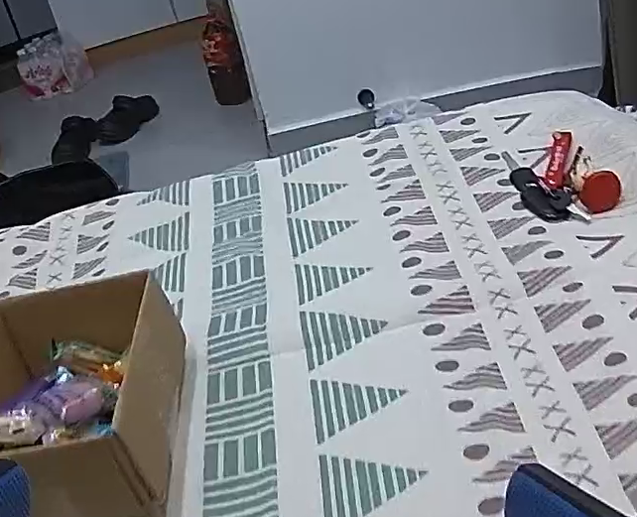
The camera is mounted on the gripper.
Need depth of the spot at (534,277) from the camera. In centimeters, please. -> Roughly 63 cm.
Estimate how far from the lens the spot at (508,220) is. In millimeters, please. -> Roughly 712 mm.
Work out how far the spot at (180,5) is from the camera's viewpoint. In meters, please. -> Roughly 2.93 m.
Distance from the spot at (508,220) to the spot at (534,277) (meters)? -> Roughly 0.09 m.
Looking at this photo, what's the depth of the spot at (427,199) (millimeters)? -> Roughly 770 mm.
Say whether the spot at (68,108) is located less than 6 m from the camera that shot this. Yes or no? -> Yes.
